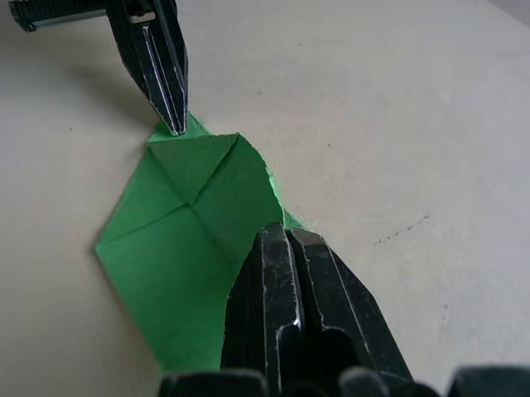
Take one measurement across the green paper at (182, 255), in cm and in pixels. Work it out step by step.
Actual size ≈ 7.4 cm
Endpoints: (141, 331), (245, 140)
Apparent size = √((245 - 141)² + (331 - 140)²) = 217 px
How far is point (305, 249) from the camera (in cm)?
7.6
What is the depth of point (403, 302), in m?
0.12
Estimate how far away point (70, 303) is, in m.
0.11
